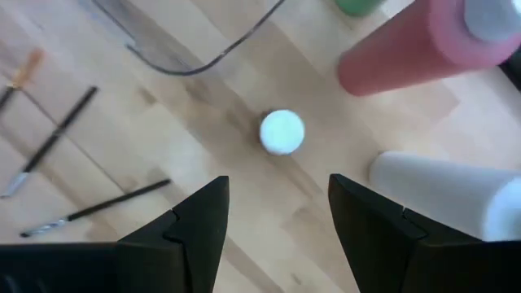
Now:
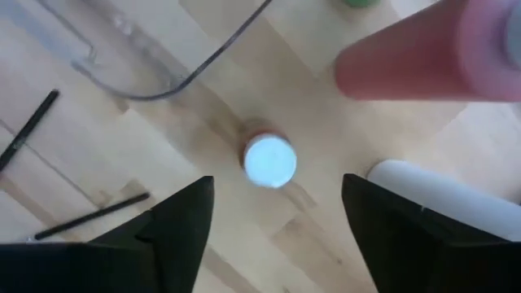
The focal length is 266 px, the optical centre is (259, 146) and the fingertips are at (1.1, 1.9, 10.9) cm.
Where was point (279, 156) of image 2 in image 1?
[291, 124]
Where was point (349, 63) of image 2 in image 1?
[350, 60]
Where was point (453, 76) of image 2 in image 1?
[433, 55]
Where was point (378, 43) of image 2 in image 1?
[373, 40]
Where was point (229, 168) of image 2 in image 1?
[244, 158]
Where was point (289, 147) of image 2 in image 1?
[300, 117]
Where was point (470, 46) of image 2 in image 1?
[444, 28]
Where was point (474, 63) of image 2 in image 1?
[448, 40]
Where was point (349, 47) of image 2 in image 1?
[349, 49]
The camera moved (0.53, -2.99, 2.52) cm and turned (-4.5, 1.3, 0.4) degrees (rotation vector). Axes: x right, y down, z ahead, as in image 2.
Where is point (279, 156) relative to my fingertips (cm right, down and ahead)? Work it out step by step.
Same point in image 1: (291, 124)
Lens distortion: small
Corrected for the turn = (291, 124) rotated by (4.5, -1.3, -0.4) degrees = (285, 103)
Shift in y = 103 − 156 = -53 px
Pixels from centre = 103 − 146 = -43 px
Depth = (focal length × move down − pixels from centre × move ahead) / shift = (266 × (-2.99) − (-43) × 2.52) / (-53) = (-795.34 − (-108.36)) / (-53) = -686.98 / (-53) = 13.0 cm
Right of the camera = (x − centre x) × depth / focal length = (279 − 259) × 13.0 / 266 = 1.0 cm
Down from the camera = (y − centre y) × depth / focal length = (156 − 146) × 13.0 / 266 = 0.5 cm
Offset = (right, down, depth) − fingertips = (1.0, 0.5, 13.0) − (1.1, 1.9, 10.9) = (-0.1, -1.4, 2.1) cm
Between the fingers? no
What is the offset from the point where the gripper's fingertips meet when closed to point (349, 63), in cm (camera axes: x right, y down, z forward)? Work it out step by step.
Same point in image 1: (350, 60)
Lens distortion: small
Corrected for the turn = (350, 60) rotated by (4.5, -1.3, -0.4) degrees = (345, 36)
Shift in y = 36 − 63 = -27 px
Pixels from centre = 36 − 146 = -110 px
Depth = (focal length × move down − pixels from centre × move ahead) / shift = (266 × (-2.99) − (-110) × 2.52) / (-27) = (-795.34 − (-277.2)) / (-27) = -518.14 / (-27) = 19.2 cm
Right of the camera = (x − centre x) × depth / focal length = (349 − 259) × 19.2 / 266 = 6.5 cm
Down from the camera = (y − centre y) × depth / focal length = (63 − 146) × 19.2 / 266 = -6.0 cm
Offset = (right, down, depth) − fingertips = (6.5, -6.0, 19.2) − (1.1, 1.9, 10.9) = (5.4, -7.9, 8.3) cm
Between the fingers? no
